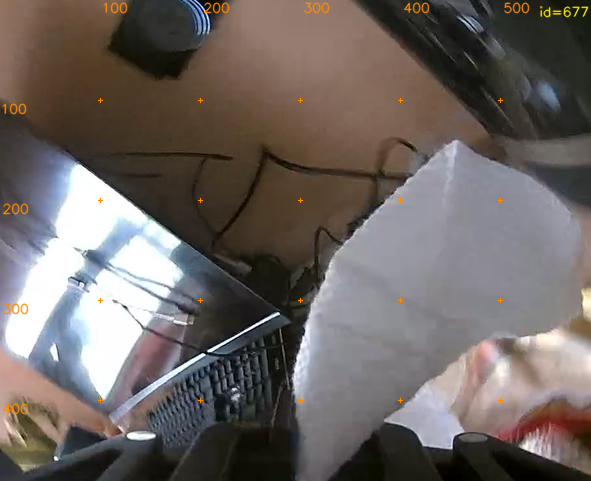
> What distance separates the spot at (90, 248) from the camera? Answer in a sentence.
The depth is 496mm.
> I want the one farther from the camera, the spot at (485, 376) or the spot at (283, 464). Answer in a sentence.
The spot at (485, 376) is more distant.
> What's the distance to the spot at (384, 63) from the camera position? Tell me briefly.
Roughly 420mm from the viewpoint.
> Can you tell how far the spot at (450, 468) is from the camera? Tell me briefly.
About 76mm.
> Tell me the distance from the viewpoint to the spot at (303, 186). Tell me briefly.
About 552mm.
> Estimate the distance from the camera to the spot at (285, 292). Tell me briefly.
Roughly 629mm.
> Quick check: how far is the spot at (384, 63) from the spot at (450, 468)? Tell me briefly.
Approximately 406mm.
